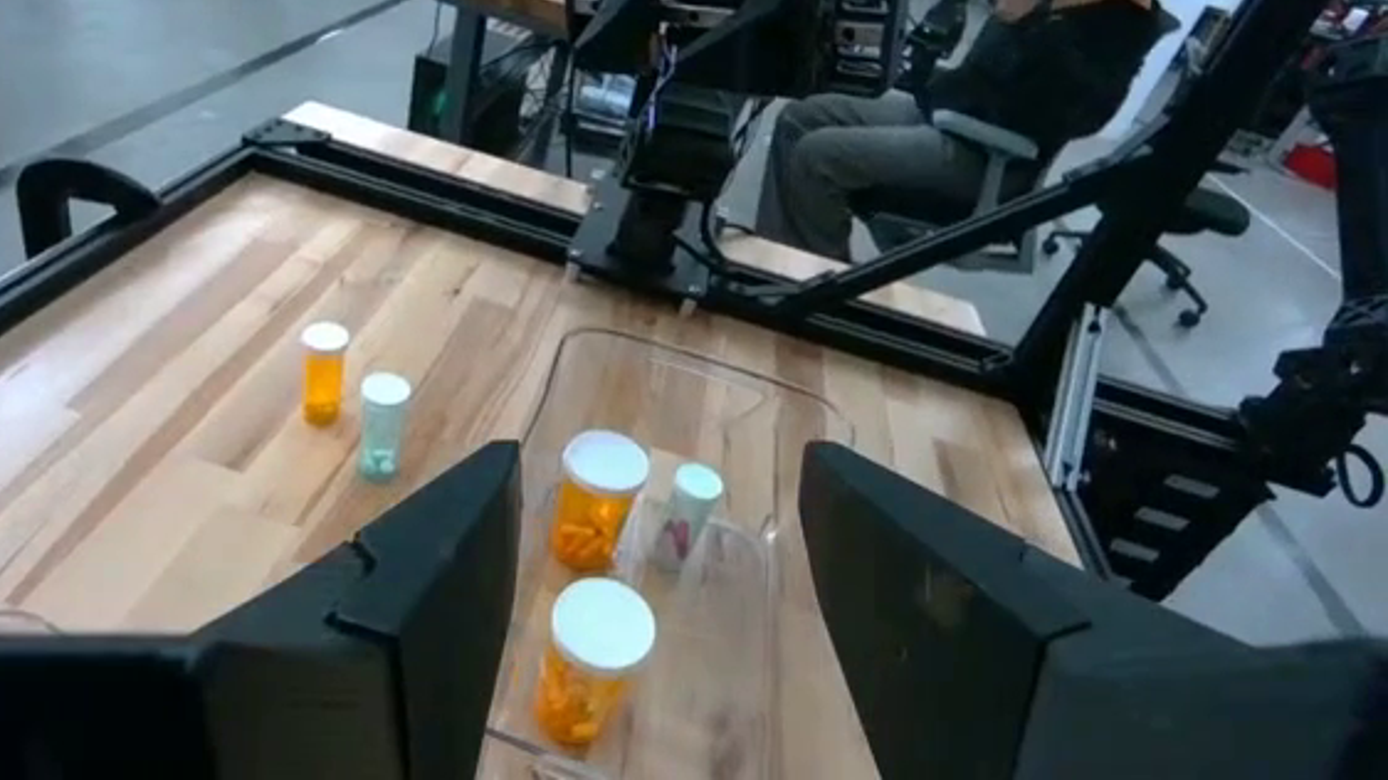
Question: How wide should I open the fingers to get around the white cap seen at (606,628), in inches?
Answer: 1.8 inches

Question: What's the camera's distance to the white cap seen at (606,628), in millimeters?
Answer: 338 millimeters

